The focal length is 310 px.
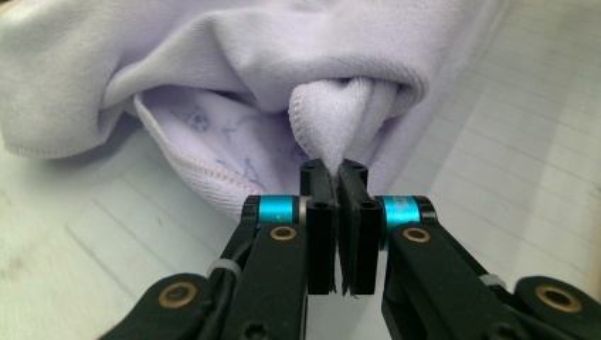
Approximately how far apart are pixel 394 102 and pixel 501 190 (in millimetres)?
89

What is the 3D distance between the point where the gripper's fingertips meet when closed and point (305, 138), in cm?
2.3

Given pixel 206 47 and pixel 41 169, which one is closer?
pixel 206 47

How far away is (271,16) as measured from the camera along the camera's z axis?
0.161 m

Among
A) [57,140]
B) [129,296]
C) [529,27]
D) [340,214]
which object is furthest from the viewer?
[529,27]

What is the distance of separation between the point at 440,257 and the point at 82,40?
0.612 feet

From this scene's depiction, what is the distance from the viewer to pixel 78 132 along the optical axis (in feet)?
0.576

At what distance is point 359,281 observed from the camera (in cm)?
8.3

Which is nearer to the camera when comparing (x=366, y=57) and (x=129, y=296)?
(x=366, y=57)

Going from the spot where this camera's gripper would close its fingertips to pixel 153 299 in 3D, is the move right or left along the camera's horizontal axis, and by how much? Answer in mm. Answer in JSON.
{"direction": "left", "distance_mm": 36}

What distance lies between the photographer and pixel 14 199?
18.4 centimetres

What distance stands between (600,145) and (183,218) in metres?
0.260

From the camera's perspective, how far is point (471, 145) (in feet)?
0.646

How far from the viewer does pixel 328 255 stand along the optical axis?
0.084 m

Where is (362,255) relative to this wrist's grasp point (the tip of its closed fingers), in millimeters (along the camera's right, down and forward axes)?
(7, 15, -32)

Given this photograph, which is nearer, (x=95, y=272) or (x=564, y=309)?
(x=564, y=309)

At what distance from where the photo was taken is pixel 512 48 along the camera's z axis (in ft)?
0.817

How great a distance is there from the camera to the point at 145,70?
160mm

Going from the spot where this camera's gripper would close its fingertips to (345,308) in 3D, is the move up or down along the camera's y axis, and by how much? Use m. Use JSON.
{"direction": "down", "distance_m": 0.058}

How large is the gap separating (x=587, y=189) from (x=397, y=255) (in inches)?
7.08

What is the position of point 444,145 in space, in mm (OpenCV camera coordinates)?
(92, -16, 198)

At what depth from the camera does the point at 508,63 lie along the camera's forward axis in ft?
0.787

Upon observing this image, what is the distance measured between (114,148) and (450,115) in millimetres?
228

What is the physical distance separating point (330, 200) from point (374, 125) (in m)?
0.072

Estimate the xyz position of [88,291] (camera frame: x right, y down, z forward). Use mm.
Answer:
(-106, 61, 153)

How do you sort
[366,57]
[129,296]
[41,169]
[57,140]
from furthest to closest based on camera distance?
[41,169]
[57,140]
[129,296]
[366,57]

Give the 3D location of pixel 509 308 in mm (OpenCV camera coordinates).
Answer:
(37, 25, 54)
